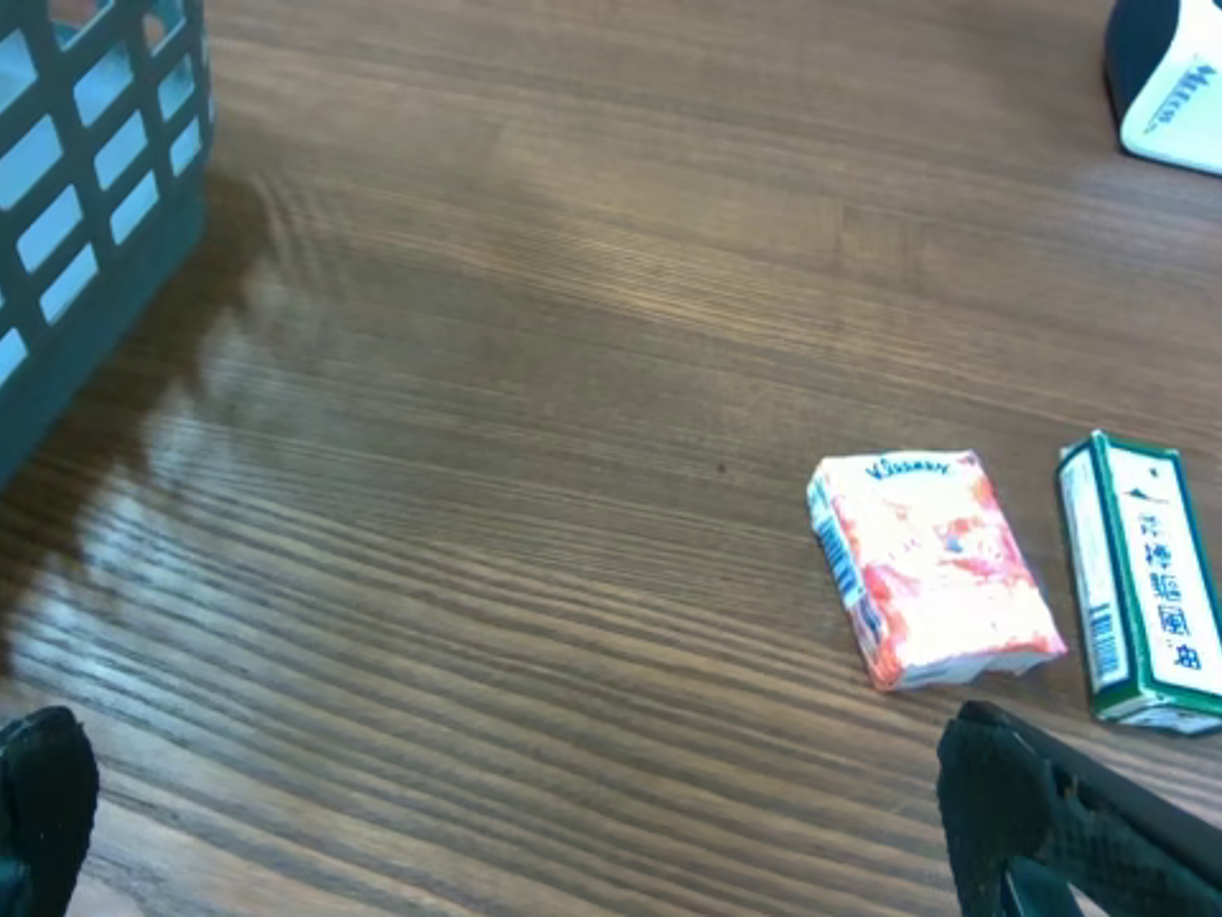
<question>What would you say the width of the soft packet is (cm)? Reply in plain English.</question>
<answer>Somewhere near 5.5 centimetres.</answer>
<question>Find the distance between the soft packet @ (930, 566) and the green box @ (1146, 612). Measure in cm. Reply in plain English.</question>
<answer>Around 6.9 centimetres, point to point.</answer>
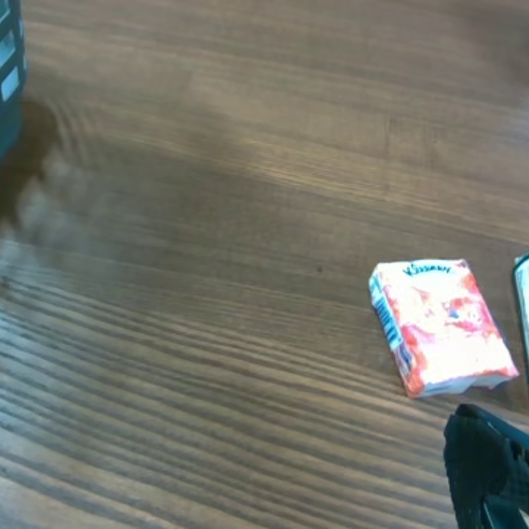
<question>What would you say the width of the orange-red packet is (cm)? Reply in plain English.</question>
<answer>Somewhere near 5.4 centimetres.</answer>
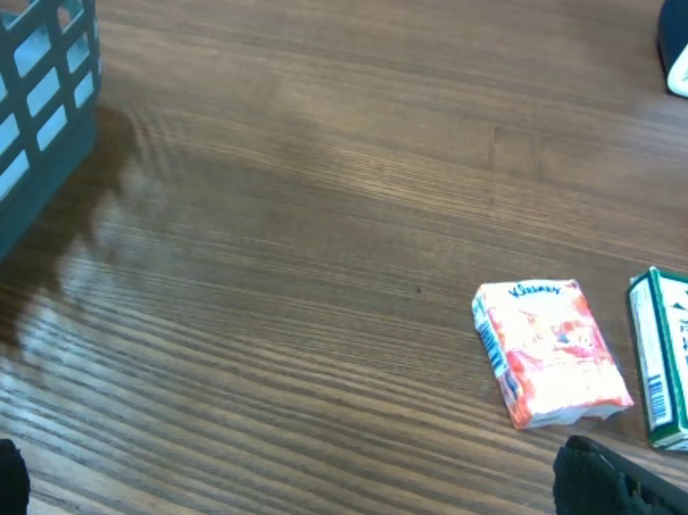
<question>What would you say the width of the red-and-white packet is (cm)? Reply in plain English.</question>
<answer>Somewhere near 5.4 centimetres.</answer>
